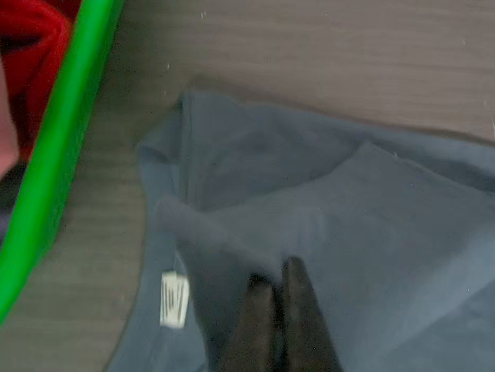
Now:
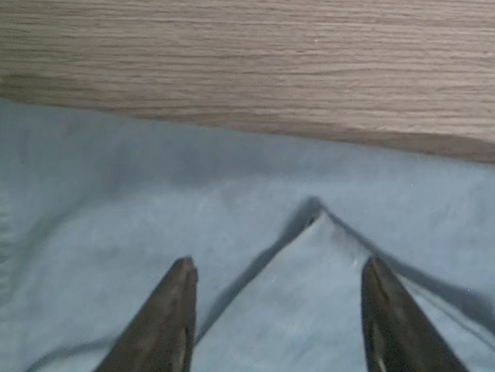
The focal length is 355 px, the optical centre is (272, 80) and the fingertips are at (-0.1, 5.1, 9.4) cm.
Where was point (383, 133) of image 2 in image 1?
[405, 125]
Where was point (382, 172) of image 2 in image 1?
[404, 138]
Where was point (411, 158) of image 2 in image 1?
[419, 133]
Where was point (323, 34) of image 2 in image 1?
[366, 70]
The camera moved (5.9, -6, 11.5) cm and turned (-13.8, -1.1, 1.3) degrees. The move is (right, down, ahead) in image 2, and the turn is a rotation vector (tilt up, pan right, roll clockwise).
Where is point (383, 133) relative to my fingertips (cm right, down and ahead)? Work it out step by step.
Same point in image 1: (405, 125)
Lens distortion: small
Without the rotation = (405, 125) rotated by (13.8, 1.1, -1.3) degrees = (413, 36)
Disparity in y = 36 − 133 = -97 px
Pixels from centre = 36 − 80 = -44 px
Depth = (focal length × move down − pixels from centre × move ahead) / disparity = (355 × (-6) − (-44) × 11.5) / (-97) = (-2130 − (-506)) / (-97) = -1624 / (-97) = 16.7 cm
Right of the camera ≈ 5.2 cm
Down from the camera ≈ 2.3 cm
From the fingertips = (right, down, depth) − fingertips = (5.2, 2.3, 16.7) − (-0.1, 5.1, 9.4) = (5.3, -2.8, 7.3) cm
Between the fingers? no
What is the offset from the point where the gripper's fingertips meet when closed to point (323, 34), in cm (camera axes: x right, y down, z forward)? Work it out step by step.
Same point in image 1: (366, 70)
Lens distortion: small
Without the rotation = (366, 70) rotated by (13.8, 1.1, -1.3) degrees = (376, -21)
Disparity in y = -21 − 34 = -55 px
Pixels from centre = -21 − 80 = -101 px
Depth = (focal length × move down − pixels from centre × move ahead) / disparity = (355 × (-6) − (-101) × 11.5) / (-55) = (-2130 − (-1161.5)) / (-55) = -968.5 / (-55) = 17.6 cm
Right of the camera ≈ 2.5 cm
Down from the camera ≈ -2.1 cm
From the fingertips = (right, down, depth) − fingertips = (2.5, -2.1, 17.6) − (-0.1, 5.1, 9.4) = (2.6, -7.2, 8.2) cm
Between the fingers? no
